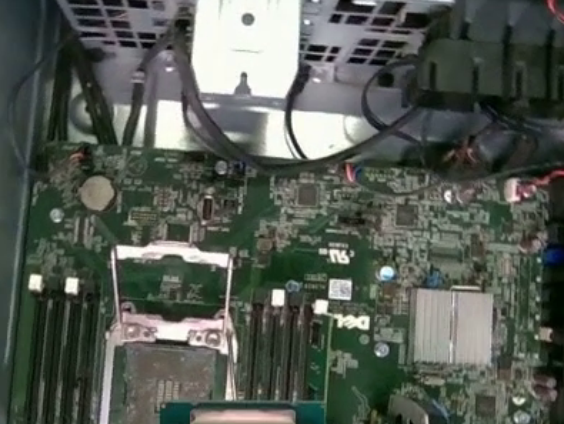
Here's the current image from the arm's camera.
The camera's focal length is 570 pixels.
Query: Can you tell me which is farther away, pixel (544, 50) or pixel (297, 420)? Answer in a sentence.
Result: It's pixel (544, 50).
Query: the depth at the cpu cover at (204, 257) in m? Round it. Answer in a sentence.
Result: It's about 0.28 meters away.
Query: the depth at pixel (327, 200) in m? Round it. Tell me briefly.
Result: 0.34 meters.
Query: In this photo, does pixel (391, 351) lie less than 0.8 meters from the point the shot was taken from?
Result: yes
